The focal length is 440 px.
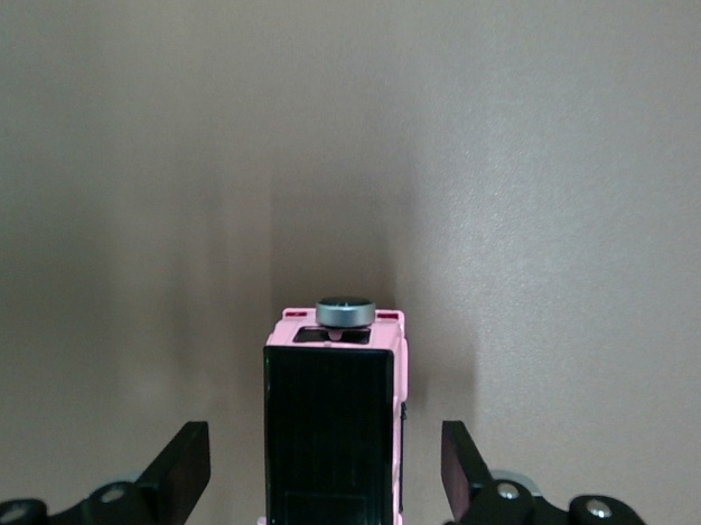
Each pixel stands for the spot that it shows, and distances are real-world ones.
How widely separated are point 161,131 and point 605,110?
176 mm

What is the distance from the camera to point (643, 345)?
6.57 inches

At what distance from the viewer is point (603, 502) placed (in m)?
0.096

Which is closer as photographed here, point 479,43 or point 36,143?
point 479,43

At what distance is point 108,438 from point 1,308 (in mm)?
76

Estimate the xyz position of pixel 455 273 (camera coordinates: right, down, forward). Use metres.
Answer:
(0.042, 0.005, 0.173)

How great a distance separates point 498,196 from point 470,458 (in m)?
0.097

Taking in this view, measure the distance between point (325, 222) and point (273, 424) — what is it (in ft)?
0.263

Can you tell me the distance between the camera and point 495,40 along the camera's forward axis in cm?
16.5

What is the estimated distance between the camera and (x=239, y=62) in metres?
0.176

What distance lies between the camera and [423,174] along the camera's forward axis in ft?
0.562

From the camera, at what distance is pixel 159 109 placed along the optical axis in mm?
181

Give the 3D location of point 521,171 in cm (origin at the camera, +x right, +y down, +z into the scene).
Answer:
(6.6, -3.5, 16.7)

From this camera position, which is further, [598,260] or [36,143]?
[36,143]

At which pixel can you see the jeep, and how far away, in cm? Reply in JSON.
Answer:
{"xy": [333, 432], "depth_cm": 13.5}

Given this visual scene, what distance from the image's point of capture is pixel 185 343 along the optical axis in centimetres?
18.7

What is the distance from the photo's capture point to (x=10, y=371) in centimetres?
19.6

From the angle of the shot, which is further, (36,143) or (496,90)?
(36,143)
